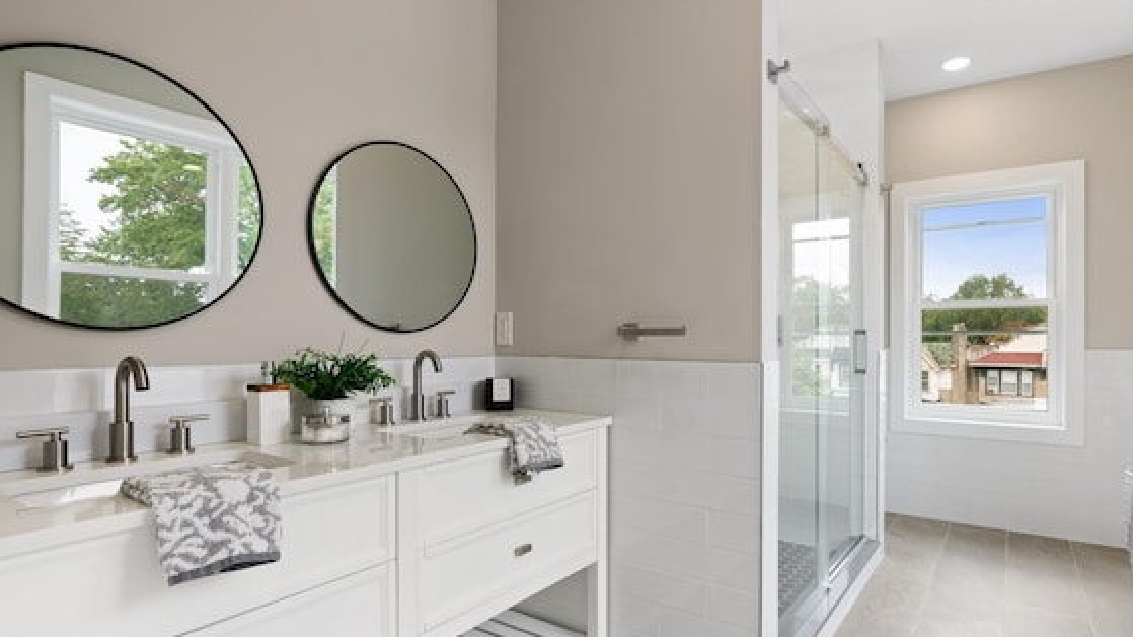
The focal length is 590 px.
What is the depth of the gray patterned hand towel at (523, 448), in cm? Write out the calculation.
Endpoints: (467, 430), (564, 463)
True size ≈ 28.4 cm
Size in the image = √((564 − 467)² + (463 − 430)²) = 102 px
Depth = focal length × true size ÷ size in the image = 590 × 28.4 ÷ 102 = 164.3 cm
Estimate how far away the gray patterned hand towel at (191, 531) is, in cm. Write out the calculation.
Endpoints: (120, 491), (280, 491)
True size ≈ 26.6 cm
Size in the image = 280 − 120 = 160 px
Depth = focal length × true size ÷ size in the image = 590 × 26.6 ÷ 160 = 98.1 cm
